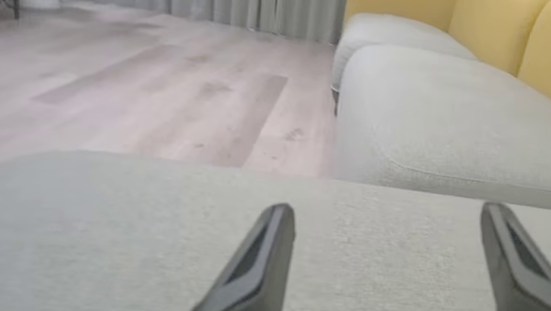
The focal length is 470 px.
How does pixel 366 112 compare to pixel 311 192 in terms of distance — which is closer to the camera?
pixel 311 192

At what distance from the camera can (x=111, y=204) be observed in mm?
387

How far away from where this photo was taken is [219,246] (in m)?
0.33

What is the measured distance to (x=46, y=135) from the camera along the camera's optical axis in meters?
1.43

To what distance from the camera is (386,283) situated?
0.30 m

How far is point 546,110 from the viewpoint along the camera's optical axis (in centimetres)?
91.3

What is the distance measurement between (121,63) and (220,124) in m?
0.81

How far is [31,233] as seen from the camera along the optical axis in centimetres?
34.6

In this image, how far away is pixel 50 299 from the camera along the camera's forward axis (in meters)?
0.28

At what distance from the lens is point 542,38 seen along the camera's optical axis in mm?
1415

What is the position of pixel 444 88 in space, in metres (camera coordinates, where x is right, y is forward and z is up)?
(0.356, 0.959, 0.146)

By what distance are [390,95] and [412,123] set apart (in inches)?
6.38

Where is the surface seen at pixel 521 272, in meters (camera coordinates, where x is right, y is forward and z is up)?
(0.042, 0.073, -0.020)

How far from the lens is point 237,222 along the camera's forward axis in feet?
1.20

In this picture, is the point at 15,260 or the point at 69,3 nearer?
the point at 15,260

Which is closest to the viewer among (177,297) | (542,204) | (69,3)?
(177,297)

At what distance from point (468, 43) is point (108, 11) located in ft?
8.08

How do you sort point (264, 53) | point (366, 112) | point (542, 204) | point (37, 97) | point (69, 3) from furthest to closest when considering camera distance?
1. point (69, 3)
2. point (264, 53)
3. point (37, 97)
4. point (366, 112)
5. point (542, 204)

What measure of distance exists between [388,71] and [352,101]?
116mm

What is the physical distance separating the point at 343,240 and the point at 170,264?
119 millimetres

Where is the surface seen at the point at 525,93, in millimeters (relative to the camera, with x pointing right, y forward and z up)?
(621, 1087, 160)

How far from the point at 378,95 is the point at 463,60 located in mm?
651

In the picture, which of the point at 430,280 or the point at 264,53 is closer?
the point at 430,280
